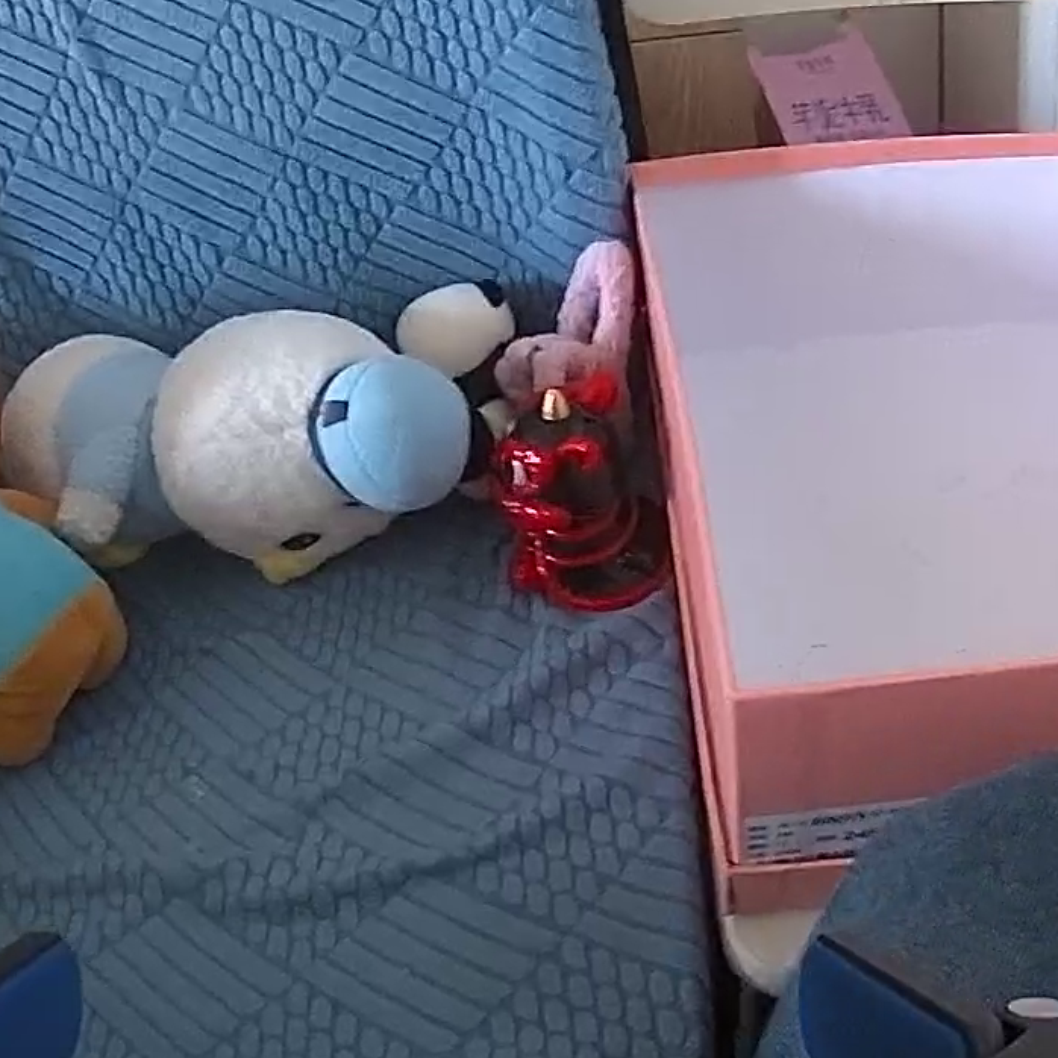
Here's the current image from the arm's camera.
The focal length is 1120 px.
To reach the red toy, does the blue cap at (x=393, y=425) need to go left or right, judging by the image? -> right
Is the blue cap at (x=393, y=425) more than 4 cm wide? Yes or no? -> yes
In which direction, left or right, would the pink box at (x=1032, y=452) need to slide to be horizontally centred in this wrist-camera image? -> left
